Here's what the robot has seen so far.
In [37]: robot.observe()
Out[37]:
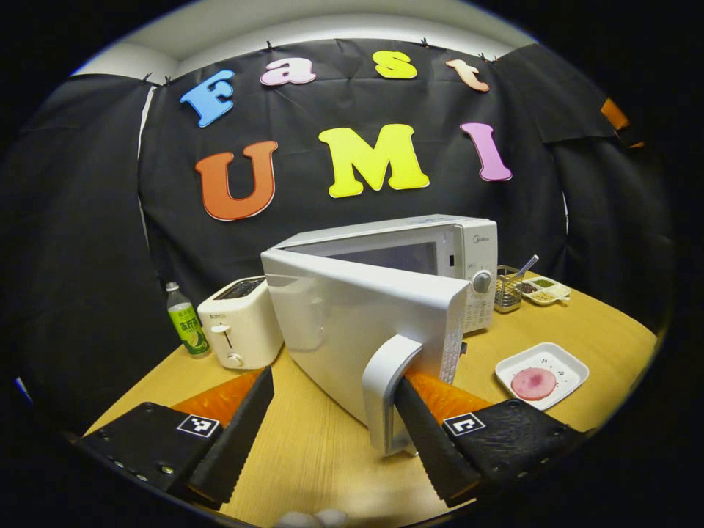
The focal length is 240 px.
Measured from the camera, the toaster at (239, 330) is 35.7cm away.
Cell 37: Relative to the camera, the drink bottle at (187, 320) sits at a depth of 39.2cm.
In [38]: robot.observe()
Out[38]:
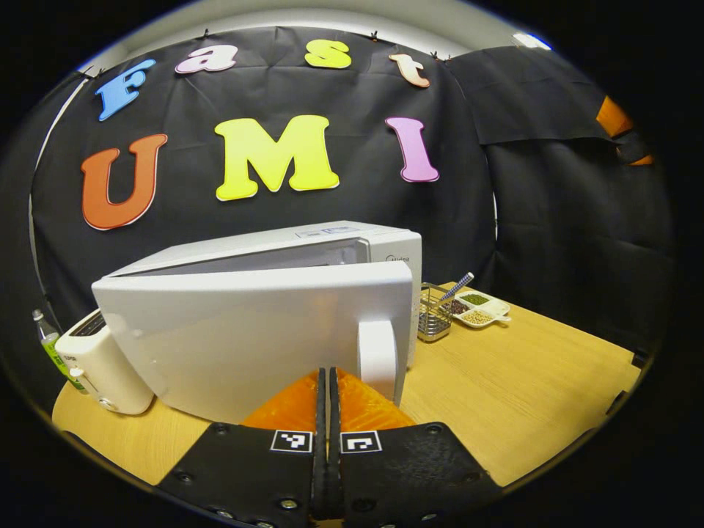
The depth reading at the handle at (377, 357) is 12.4cm.
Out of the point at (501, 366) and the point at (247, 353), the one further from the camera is the point at (501, 366).
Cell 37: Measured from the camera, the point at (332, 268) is 19.9cm away.
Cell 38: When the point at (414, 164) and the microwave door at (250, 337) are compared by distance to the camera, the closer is the microwave door at (250, 337).
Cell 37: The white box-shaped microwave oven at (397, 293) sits 13.7cm from the camera.
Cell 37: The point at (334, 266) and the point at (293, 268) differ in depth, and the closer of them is the point at (334, 266).
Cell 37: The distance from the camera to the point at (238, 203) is 67.5cm.
